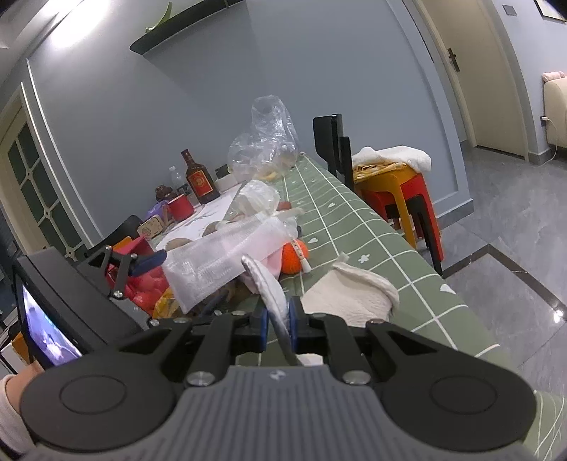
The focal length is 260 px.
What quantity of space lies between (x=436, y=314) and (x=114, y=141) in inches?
59.40

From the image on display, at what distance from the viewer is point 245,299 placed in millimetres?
317

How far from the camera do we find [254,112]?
3.417 ft

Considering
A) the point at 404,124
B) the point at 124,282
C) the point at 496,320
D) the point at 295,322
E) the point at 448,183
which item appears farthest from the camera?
the point at 448,183

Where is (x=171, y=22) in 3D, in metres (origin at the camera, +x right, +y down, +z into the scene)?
(-0.487, -0.975, 0.823)

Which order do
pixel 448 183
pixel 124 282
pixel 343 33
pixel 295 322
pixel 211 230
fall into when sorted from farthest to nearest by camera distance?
1. pixel 448 183
2. pixel 343 33
3. pixel 211 230
4. pixel 124 282
5. pixel 295 322

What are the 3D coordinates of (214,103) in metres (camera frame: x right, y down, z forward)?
(-0.310, -0.644, 1.117)

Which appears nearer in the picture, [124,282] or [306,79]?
[124,282]

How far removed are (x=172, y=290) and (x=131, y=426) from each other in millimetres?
246

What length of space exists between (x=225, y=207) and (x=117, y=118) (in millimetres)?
899

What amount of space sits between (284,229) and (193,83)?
1135mm

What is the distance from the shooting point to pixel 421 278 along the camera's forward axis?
8.38 inches

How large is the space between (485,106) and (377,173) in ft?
6.532

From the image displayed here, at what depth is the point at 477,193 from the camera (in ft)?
4.882

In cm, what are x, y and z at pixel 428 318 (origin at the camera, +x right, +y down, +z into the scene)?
(11.4, 6.1, 17.4)

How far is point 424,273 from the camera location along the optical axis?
0.215 m

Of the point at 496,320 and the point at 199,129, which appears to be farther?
the point at 199,129

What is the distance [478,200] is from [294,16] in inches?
62.44

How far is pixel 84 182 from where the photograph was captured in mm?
1220

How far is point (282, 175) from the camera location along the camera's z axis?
34.07 inches

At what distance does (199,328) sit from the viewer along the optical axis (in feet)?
0.281

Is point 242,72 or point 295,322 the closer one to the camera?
point 295,322

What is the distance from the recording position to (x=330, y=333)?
8.4 centimetres
